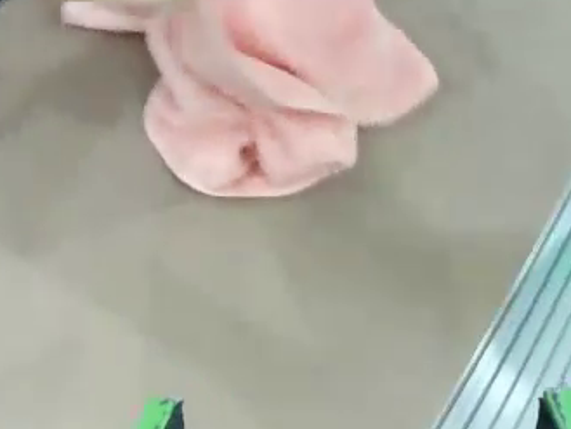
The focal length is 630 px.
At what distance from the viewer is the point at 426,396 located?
1.789 ft

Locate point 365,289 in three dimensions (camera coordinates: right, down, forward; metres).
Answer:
(0.073, 0.069, 0.577)

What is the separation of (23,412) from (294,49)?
0.398 metres

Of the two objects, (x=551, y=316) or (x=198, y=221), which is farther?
(x=551, y=316)

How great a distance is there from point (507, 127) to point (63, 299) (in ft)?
1.770

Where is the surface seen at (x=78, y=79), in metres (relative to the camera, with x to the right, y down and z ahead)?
(-0.202, -0.131, 0.582)

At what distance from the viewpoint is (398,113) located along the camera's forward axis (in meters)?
0.666

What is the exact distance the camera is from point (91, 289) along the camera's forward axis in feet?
1.650

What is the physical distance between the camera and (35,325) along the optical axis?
477 mm

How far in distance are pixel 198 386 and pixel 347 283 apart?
0.168 meters

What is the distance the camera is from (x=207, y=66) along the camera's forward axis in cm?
56.4

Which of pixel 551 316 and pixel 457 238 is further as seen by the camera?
pixel 551 316

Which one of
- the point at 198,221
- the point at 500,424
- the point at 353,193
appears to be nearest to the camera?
the point at 198,221

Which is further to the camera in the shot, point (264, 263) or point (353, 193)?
point (353, 193)

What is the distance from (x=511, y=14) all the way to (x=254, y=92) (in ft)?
1.594

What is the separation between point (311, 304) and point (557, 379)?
1.378 feet

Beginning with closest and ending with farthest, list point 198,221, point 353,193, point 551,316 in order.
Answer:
point 198,221
point 353,193
point 551,316

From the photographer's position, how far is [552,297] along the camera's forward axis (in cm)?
81.9

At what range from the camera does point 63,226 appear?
518mm

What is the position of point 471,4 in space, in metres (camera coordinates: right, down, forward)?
(0.252, -0.296, 0.819)

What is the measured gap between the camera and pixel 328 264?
1.892ft

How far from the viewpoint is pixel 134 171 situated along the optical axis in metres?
0.560

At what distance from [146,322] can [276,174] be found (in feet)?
0.571
